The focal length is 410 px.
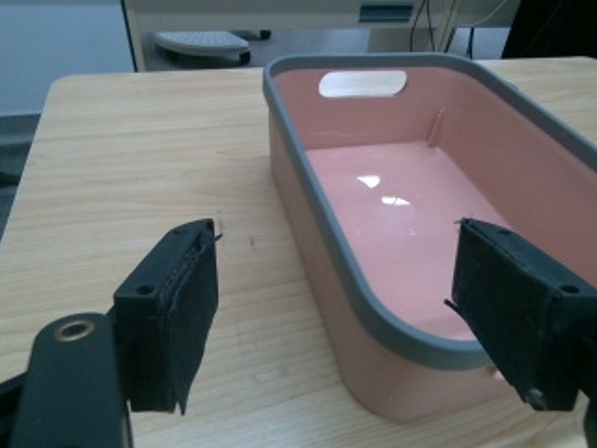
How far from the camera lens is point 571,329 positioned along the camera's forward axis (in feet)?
0.22

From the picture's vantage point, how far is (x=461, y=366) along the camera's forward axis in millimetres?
150

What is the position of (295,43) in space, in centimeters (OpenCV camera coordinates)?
(-1.5, -92.9, 208.4)

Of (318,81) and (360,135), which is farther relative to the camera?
(360,135)

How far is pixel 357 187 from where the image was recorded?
0.35 meters

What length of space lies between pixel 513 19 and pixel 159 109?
4.742 ft

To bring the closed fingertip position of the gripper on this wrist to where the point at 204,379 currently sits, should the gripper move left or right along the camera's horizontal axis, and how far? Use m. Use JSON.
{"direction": "left", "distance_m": 0.060}

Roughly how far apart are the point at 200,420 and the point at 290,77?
0.847 ft

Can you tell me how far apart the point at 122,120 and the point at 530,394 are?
41.5cm

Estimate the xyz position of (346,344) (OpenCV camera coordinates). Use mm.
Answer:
(24, 62, 209)

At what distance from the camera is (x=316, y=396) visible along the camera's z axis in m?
0.22

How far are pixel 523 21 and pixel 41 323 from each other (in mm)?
1637

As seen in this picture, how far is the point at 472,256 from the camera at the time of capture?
0.306ft

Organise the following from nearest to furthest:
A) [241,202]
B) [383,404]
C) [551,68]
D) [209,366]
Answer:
[383,404], [209,366], [241,202], [551,68]

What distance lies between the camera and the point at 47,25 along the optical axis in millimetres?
1154

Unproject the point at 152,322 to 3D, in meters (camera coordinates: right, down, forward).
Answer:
(-0.024, 0.016, 0.066)

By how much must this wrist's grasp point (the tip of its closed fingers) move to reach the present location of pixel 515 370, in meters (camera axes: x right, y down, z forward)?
(0.033, 0.021, -0.036)

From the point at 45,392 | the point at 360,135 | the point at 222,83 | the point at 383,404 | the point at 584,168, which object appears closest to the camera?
the point at 45,392

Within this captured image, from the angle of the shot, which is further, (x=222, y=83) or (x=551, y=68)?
(x=551, y=68)

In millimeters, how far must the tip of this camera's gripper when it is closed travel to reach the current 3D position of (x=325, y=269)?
106

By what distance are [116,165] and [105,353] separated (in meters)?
0.32

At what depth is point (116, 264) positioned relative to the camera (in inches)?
10.64

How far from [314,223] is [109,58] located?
1328mm

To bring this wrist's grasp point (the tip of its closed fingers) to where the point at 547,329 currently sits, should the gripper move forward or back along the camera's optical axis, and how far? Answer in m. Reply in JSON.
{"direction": "back", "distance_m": 0.044}

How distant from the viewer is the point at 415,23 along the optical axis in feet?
4.99

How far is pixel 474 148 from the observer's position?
35.8cm
